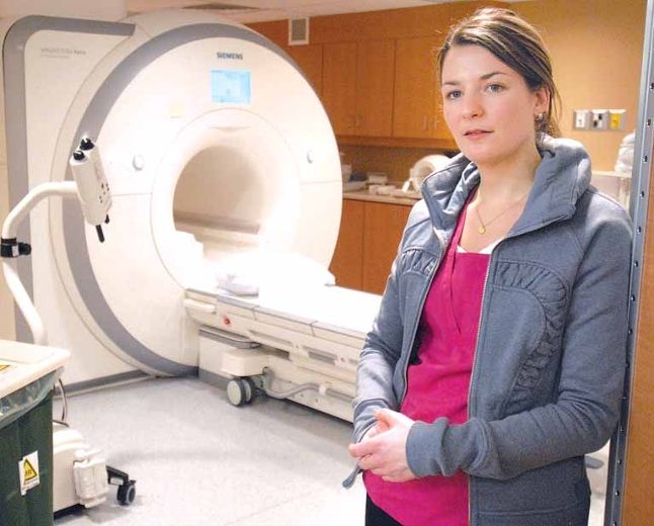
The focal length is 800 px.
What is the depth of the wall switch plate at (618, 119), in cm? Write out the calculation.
Edge pixels: (617, 109), (617, 130)
Physical size: about 12.1 cm
Apparent size = 130 - 109 = 21 px
Distance = focal length * physical size / apparent size = 800 * 12.1 / 21 = 461.0 cm
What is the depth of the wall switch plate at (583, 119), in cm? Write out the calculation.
Edge pixels: (582, 109), (582, 130)
Physical size: about 12.3 cm
Apparent size = 130 - 109 = 21 px
Distance = focal length * physical size / apparent size = 800 * 12.3 / 21 = 468.6 cm
